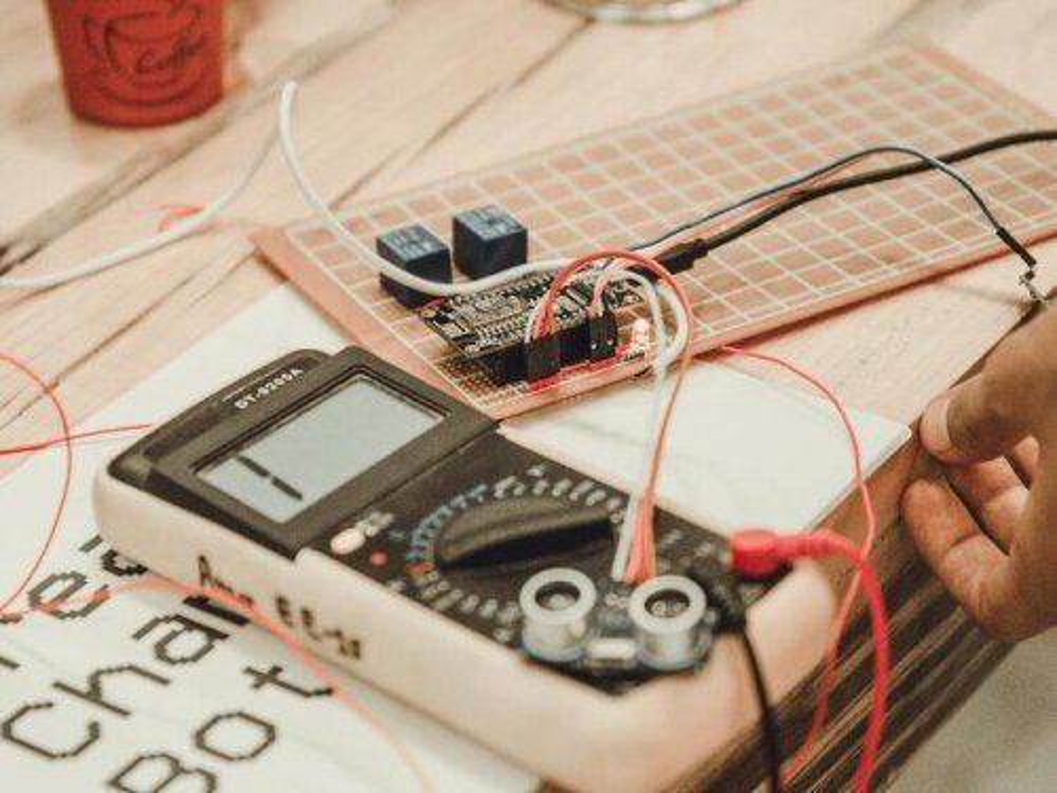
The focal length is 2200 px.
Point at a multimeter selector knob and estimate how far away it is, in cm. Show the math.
Position in the image: (518, 531)
Edges: (434, 544), (609, 519)
Size in pixels = √((609 − 434)² + (544 − 519)²) = 177 px
True size ≈ 4.1 cm
Depth = focal length × true size / size in pixels = 2200 × 4.1 / 177 = 51.0 cm
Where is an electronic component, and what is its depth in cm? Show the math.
Position in the image: (510, 318)
Edges: (436, 333), (639, 301)
Size in pixels = √((639 − 436)² + (333 − 301)²) = 206 px
True size ≈ 5.6 cm
Depth = focal length × true size / size in pixels = 2200 × 5.6 / 206 = 59.8 cm
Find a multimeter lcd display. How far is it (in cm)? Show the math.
Position in the image: (320, 449)
Edges: (223, 491), (423, 407)
Size in pixels = √((423 − 223)² + (491 − 407)²) = 217 px
True size ≈ 5.3 cm
Depth = focal length × true size / size in pixels = 2200 × 5.3 / 217 = 53.7 cm
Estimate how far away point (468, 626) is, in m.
0.486
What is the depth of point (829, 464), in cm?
57.0
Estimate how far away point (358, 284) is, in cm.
64.1
